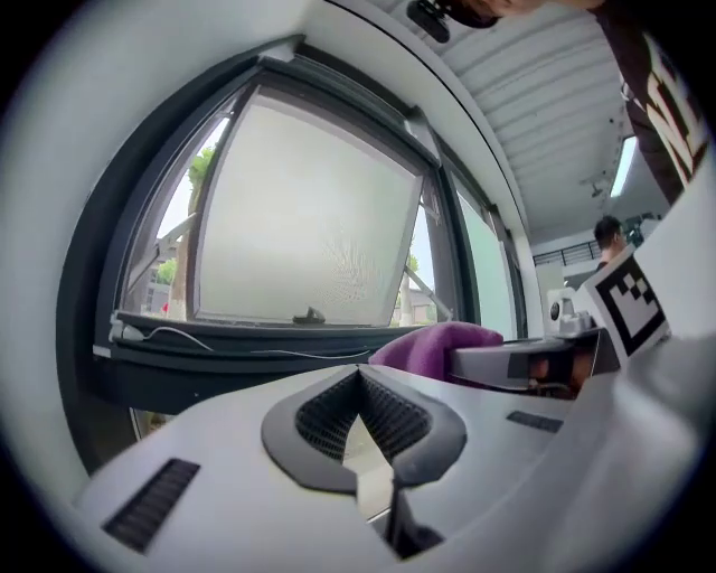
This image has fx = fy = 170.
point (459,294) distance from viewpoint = 53.1 centimetres.
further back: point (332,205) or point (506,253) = Point (506,253).
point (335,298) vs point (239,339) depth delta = 44.8 centimetres.
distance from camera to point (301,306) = 55.8 centimetres.
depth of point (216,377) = 15.6 centimetres.
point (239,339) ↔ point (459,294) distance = 60.7 centimetres.
